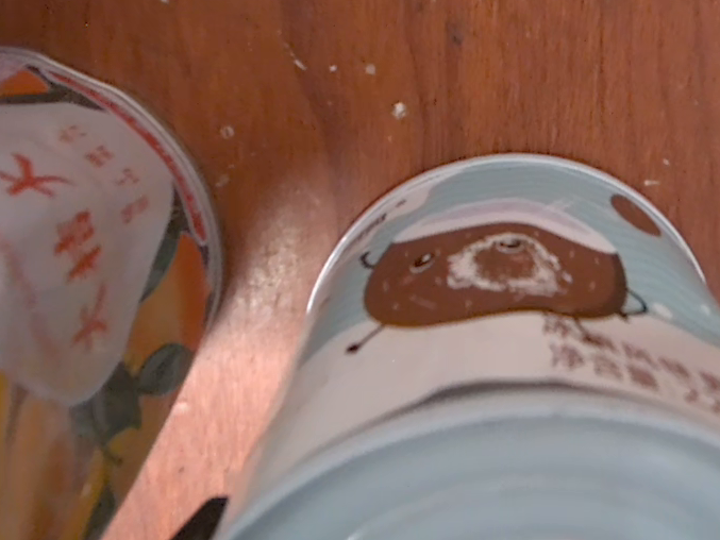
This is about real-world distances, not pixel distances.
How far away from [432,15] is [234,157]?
0.040m

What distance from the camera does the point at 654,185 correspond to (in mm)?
117

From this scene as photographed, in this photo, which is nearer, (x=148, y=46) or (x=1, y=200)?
(x=1, y=200)

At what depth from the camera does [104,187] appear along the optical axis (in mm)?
104

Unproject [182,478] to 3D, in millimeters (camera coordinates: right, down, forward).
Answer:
(-31, 35, 154)

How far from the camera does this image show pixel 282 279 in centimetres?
13.4

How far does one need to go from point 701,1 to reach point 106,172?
3.59 inches

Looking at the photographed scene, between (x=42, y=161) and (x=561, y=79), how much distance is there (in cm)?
7.3

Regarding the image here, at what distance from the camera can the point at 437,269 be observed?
0.285ft

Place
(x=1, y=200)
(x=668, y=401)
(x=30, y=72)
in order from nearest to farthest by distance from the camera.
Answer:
(x=668, y=401), (x=1, y=200), (x=30, y=72)

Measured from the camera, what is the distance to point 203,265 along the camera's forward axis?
0.410ft

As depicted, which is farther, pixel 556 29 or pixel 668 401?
pixel 556 29

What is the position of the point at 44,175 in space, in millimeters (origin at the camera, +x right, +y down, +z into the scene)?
(-36, -12, 96)

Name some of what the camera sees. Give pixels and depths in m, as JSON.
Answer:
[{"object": "short grey-labelled metal tin", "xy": [517, 344], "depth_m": 0.070}]

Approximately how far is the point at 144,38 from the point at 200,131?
16 mm

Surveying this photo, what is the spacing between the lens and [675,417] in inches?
2.44

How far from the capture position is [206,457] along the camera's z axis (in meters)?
0.152

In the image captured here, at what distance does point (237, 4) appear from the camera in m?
0.114
